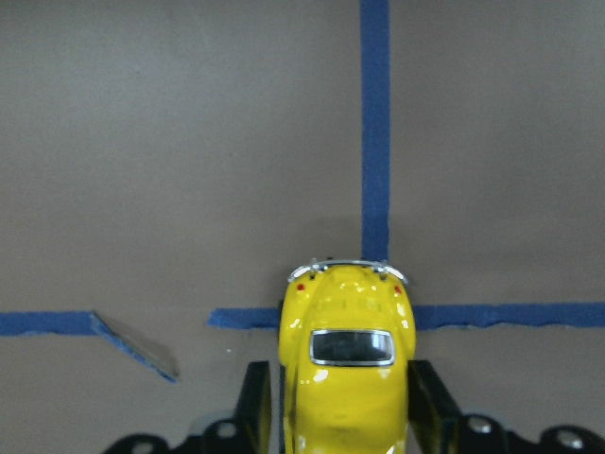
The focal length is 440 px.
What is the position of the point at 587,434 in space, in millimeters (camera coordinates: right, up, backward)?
(68, -51, -105)

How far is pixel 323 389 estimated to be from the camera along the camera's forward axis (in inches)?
5.38

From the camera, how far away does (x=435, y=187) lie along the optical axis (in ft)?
0.53

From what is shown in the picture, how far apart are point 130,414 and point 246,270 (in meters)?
0.08

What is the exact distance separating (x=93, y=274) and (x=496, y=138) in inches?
6.28

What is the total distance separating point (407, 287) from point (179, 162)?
0.321 ft

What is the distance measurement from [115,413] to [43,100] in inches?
4.88

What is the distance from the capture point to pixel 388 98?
0.516 ft

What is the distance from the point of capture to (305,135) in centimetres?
15.9

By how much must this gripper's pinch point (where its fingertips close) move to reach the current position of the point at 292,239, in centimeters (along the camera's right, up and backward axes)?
(-1.7, 5.4, -0.5)

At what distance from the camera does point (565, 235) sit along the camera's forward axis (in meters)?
0.17

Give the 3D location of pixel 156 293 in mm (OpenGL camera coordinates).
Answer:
(-58, -27, -168)

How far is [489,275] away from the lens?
16.7 centimetres

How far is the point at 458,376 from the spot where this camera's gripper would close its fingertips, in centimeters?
5.1

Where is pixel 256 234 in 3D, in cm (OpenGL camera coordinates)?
(-1.9, -0.4, -16.5)

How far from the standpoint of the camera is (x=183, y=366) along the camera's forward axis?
0.17 meters

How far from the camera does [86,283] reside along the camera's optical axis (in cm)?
16.8

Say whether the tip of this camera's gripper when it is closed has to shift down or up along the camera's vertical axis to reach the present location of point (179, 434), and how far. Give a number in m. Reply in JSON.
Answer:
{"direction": "down", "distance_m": 0.025}

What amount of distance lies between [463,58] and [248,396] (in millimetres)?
135

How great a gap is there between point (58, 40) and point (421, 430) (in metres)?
0.18

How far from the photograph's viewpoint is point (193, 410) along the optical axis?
17.5 cm

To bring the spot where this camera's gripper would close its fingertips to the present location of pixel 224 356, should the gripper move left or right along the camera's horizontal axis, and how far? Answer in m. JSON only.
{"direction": "left", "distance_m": 0.044}
